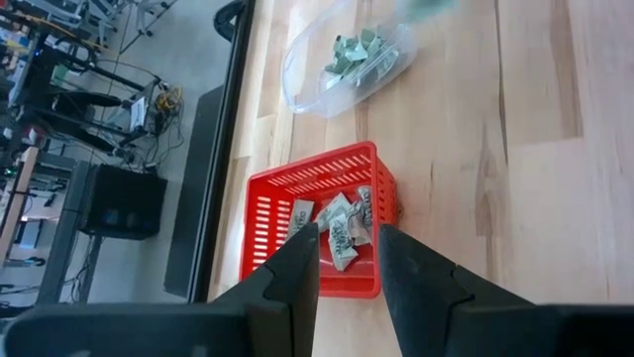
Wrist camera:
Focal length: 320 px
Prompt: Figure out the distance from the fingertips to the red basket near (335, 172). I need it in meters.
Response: approx. 0.181 m

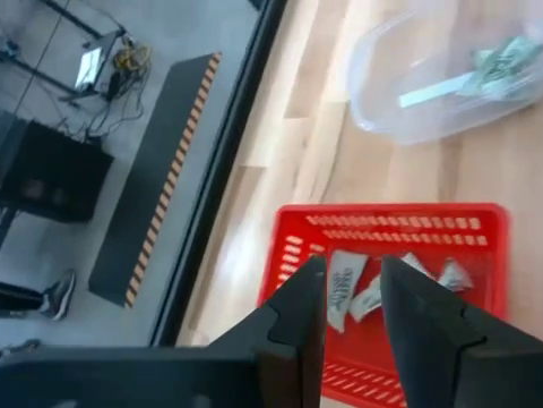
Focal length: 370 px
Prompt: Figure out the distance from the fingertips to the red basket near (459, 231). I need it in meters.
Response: approx. 0.131 m

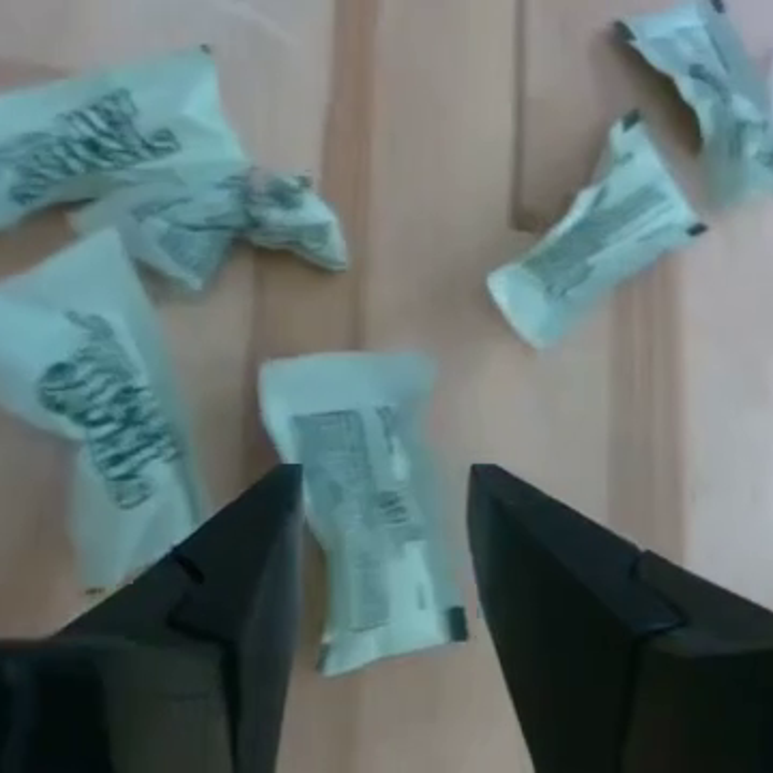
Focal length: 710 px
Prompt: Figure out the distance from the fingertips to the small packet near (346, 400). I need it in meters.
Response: approx. 0.037 m

